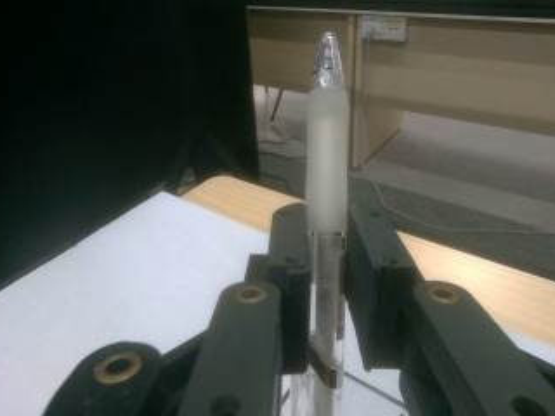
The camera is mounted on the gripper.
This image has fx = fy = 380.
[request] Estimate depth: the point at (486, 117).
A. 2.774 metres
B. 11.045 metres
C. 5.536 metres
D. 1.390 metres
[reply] D
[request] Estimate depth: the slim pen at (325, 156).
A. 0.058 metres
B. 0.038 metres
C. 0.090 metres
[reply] C
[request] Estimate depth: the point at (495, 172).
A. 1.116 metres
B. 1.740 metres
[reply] B
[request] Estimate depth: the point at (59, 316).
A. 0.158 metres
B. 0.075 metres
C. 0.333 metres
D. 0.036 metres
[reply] C
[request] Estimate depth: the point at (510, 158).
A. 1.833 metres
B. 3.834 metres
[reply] A
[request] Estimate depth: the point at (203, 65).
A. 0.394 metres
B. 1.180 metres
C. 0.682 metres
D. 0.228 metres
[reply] B
